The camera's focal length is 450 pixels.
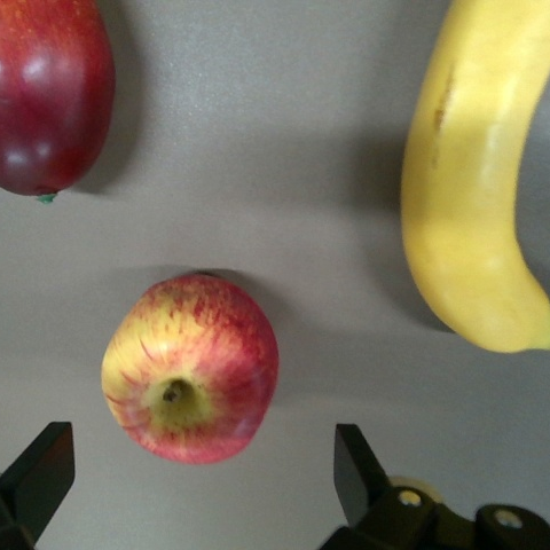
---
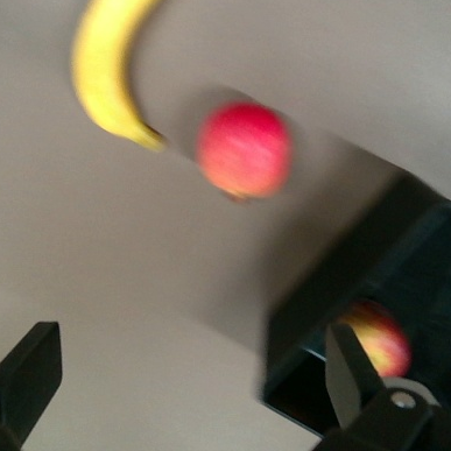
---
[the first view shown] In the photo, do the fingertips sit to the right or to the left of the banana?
left
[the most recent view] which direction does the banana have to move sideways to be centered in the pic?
right
